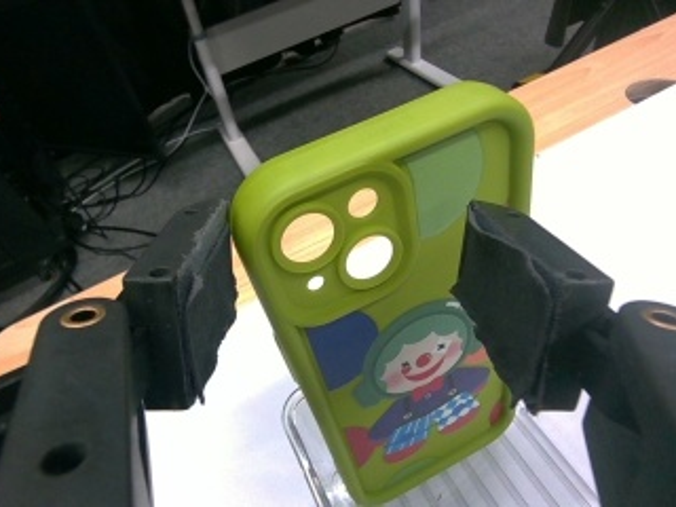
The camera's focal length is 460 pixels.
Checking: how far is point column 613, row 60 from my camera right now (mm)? 431
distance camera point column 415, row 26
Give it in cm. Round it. 165
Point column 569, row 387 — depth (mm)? 84
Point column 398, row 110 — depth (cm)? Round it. 11
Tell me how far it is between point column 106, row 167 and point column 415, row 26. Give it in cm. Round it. 128
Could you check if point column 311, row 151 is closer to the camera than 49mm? nope
